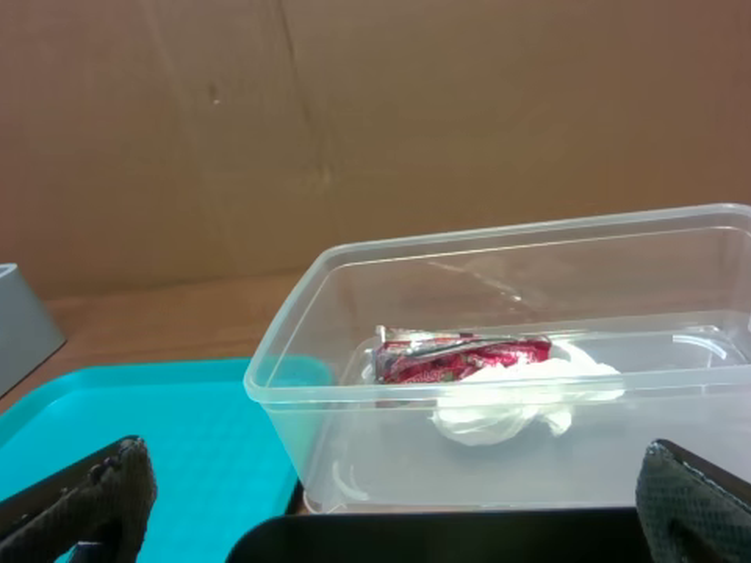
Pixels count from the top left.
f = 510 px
What direction, left or right, puts the gripper in line with the red wrapper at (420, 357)?
A. right
B. left
A

how far forward along the gripper's axis is the red wrapper relative to the finger tips
A. 0.458 m
B. 0.223 m
B

